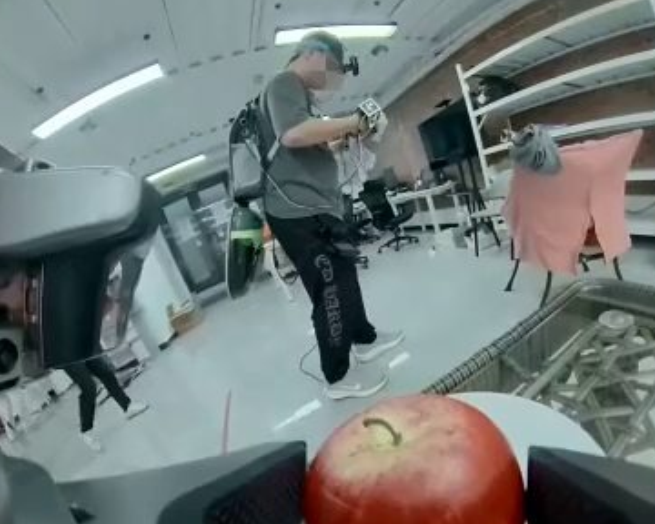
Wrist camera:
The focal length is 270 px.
pixel (x=201, y=335) distance from lens:
365 cm.
far object pixel (x=412, y=281) vs pixel (x=417, y=315):
Pixel (x=412, y=281).
larger camera distance pixel (x=635, y=108) or pixel (x=470, y=93):
Pixel (x=470, y=93).
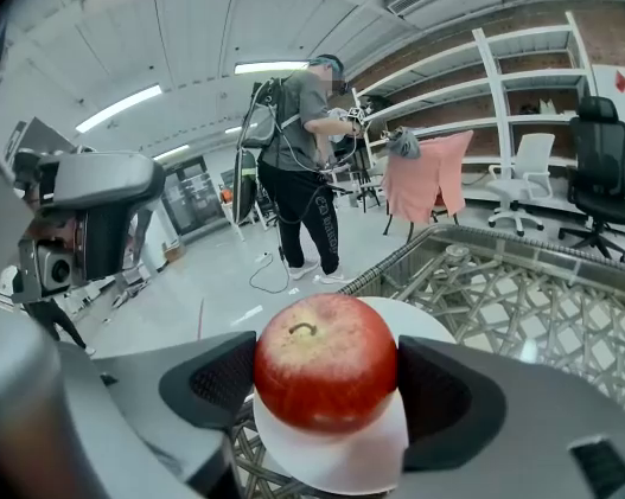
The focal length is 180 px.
pixel (x=192, y=106) distance from lens:
241 cm.
far object pixel (x=369, y=253) vs pixel (x=179, y=147):
Pixel (x=179, y=147).
larger camera distance pixel (x=191, y=243) or pixel (x=187, y=108):
Pixel (x=191, y=243).
